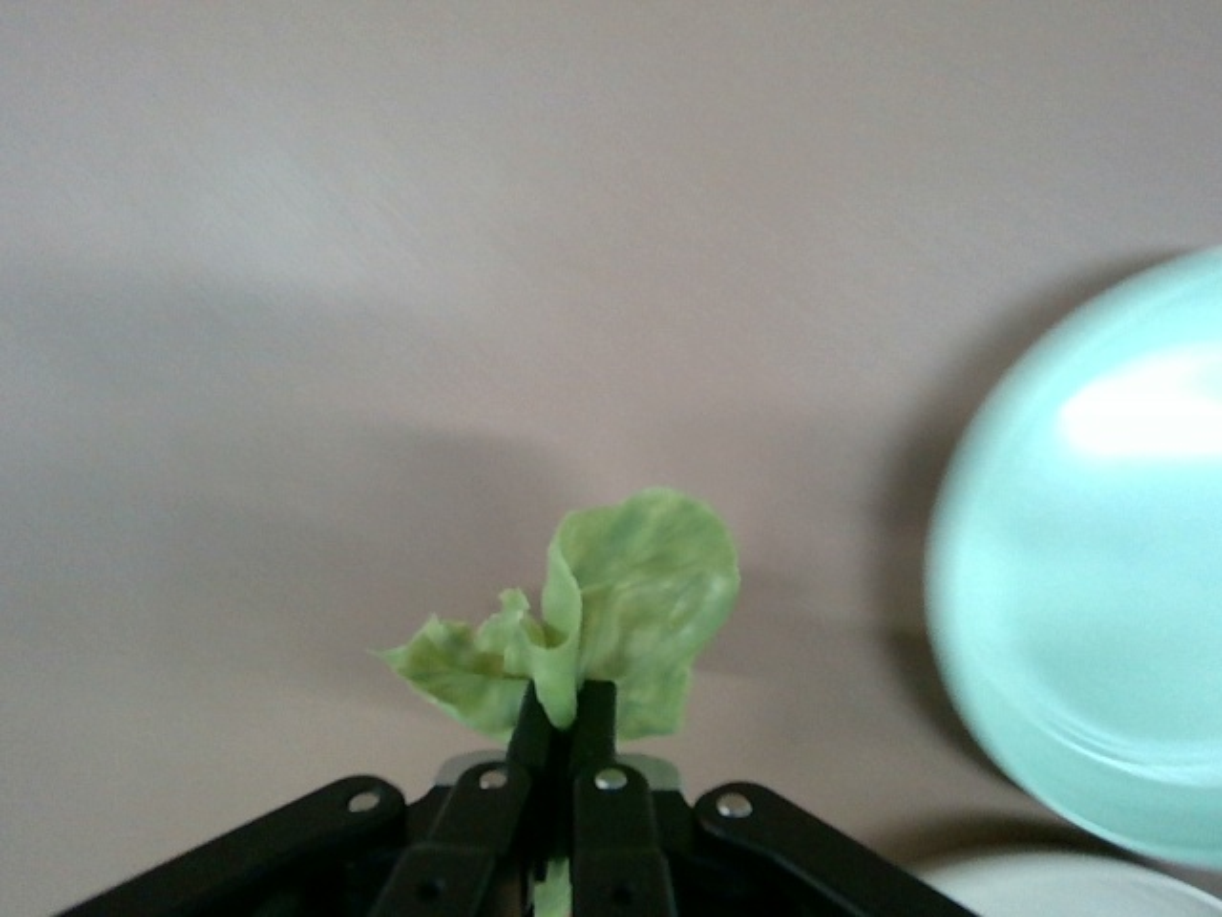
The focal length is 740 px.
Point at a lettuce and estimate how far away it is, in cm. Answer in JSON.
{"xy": [642, 583], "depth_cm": 16.4}
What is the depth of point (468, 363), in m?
0.253
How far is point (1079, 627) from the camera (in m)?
0.246
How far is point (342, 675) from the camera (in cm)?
27.4
